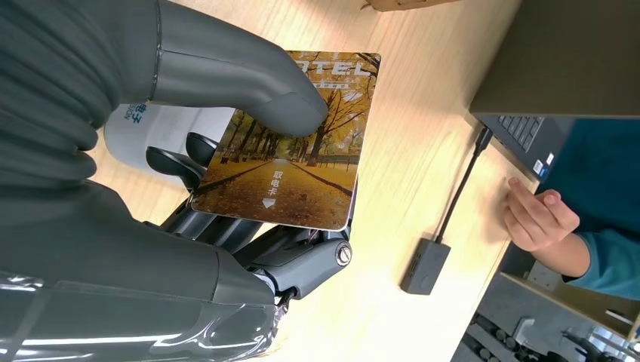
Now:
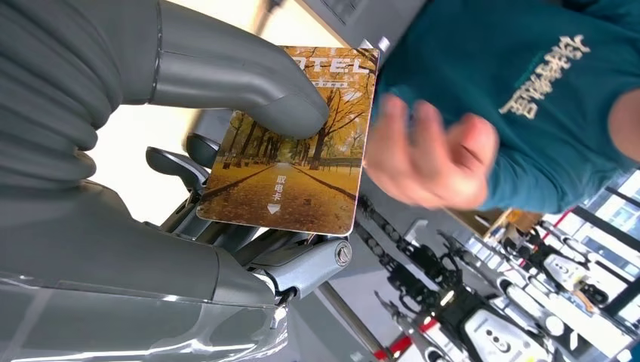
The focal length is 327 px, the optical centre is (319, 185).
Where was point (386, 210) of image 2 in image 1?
[486, 310]
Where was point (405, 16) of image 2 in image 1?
[564, 131]
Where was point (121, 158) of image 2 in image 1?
[358, 306]
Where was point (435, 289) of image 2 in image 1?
out of view
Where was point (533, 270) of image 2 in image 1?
out of view
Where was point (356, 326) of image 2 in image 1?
out of view
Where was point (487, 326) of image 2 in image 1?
out of view
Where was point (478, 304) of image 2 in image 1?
out of view
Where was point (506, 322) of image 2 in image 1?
out of view
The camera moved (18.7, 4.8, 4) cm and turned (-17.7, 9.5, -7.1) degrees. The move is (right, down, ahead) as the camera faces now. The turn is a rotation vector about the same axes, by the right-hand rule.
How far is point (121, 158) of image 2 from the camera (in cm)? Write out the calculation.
In image 1: (358, 306)
Lens distortion: small
With the camera's turn undone = (358, 306) rotated by (17.7, -9.5, 7.1) degrees = (294, 200)
Parallax in x = 294 − 121 = 173 px
Pixels from centre = 294 − 319 = -25 px
Depth = (focal length × move right − pixels from centre × move ahead) ÷ parallax = (327 × 18.7 − (-25) × 4) ÷ 173 = (6114.9 − (-100)) ÷ 173 = 6214.9 ÷ 173 = 35.9 cm
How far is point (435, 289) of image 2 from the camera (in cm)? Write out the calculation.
In image 1: out of view, so can't triangulate
Depth by eye ≈ 197.0 cm
